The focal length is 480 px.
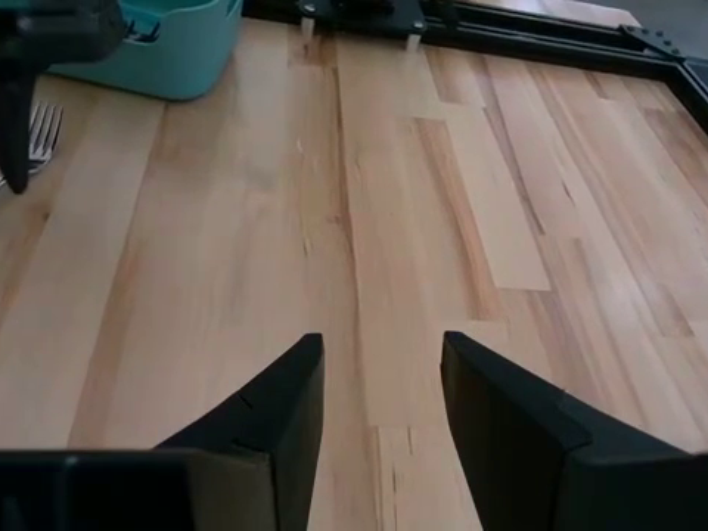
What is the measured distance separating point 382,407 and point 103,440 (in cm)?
13.3

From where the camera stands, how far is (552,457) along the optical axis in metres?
0.06

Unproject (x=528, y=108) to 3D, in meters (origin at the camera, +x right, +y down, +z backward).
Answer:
(0.167, -0.150, -0.460)

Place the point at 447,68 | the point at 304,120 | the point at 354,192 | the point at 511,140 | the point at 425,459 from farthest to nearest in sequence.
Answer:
the point at 447,68
the point at 511,140
the point at 304,120
the point at 354,192
the point at 425,459

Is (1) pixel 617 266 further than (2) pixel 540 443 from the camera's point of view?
Yes

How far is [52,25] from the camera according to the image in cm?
20.5

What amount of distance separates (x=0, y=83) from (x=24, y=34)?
0.113 ft

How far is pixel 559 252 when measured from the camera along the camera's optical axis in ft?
1.14

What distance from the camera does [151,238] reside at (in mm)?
283

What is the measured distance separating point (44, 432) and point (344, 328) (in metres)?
0.15

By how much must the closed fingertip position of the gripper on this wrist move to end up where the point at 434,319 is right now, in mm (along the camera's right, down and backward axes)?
(40, 13, -180)

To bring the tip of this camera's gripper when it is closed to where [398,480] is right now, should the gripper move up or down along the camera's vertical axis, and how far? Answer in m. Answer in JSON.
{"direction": "down", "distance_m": 0.083}

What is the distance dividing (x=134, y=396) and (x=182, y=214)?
119 mm

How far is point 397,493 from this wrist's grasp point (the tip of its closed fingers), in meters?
0.14

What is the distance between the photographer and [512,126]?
43.5 cm

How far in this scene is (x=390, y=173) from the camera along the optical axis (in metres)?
0.36

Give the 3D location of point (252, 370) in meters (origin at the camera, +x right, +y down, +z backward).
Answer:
(-0.052, 0.054, -0.246)

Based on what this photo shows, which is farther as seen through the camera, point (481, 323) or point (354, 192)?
point (354, 192)

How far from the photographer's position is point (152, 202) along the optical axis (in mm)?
300

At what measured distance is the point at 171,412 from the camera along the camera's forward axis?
22.5 cm

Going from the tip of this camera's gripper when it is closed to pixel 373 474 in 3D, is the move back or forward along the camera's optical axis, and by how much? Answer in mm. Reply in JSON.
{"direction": "forward", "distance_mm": 118}

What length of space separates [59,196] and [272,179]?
0.13 meters

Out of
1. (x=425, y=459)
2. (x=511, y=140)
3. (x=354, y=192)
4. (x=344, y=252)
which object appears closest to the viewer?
(x=425, y=459)

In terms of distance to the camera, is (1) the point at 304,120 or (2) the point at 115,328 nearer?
(2) the point at 115,328

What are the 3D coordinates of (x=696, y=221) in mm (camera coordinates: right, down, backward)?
(286, -36, -403)

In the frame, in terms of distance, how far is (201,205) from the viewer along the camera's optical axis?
12.06 inches

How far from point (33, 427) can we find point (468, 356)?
21.0 cm
